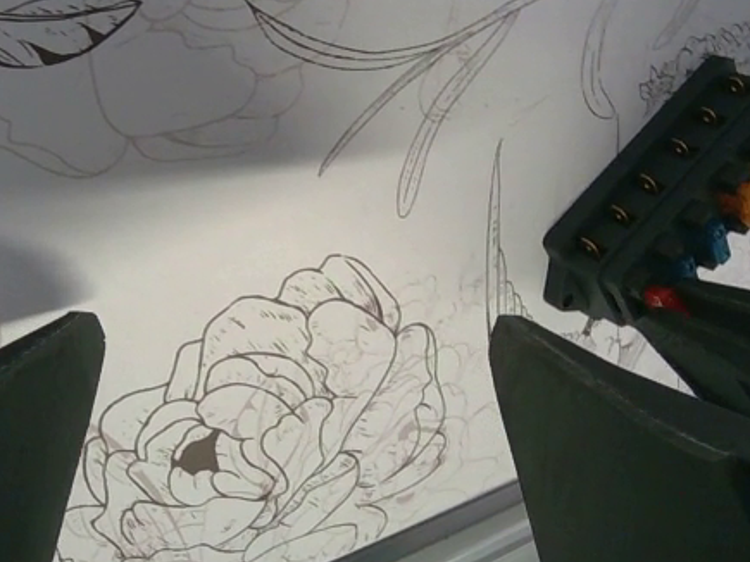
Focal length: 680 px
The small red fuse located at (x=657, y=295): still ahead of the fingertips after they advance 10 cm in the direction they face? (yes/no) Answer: No
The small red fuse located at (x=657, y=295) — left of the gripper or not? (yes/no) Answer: No
